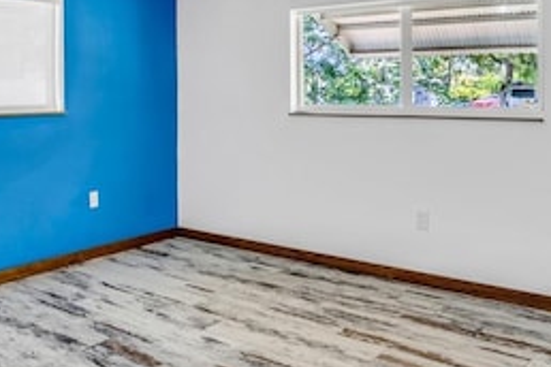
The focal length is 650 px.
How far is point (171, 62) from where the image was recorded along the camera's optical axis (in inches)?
205

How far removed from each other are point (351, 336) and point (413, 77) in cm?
174

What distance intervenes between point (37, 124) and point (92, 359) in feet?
5.97

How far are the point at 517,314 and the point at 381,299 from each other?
733 mm

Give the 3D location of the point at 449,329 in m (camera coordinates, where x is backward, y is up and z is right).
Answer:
(-3.50, -0.72, 0.88)

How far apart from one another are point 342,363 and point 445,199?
4.74 feet

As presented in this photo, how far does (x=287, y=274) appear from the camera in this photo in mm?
4454

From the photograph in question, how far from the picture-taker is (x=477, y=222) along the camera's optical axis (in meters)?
4.00

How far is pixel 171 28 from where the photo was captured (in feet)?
16.9

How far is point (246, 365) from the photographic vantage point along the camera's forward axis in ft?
9.97

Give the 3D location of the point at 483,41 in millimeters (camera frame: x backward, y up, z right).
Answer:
(-3936, 878, 1263)

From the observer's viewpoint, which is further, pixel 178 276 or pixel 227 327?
pixel 178 276

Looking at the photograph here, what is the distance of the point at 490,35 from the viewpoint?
154 inches

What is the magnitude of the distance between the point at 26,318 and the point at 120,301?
1.74ft

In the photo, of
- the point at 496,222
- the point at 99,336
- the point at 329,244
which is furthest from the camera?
the point at 329,244

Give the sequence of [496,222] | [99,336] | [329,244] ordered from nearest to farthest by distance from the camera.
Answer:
[99,336] → [496,222] → [329,244]

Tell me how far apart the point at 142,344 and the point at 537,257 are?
223 cm

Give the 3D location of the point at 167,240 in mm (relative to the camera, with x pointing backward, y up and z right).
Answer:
(-5295, -435, -882)

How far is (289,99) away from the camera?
4.71m

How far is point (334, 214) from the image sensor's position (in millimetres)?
4602

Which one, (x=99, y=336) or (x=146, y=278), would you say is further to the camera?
(x=146, y=278)

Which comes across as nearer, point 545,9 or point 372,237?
point 545,9

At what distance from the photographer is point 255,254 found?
493cm
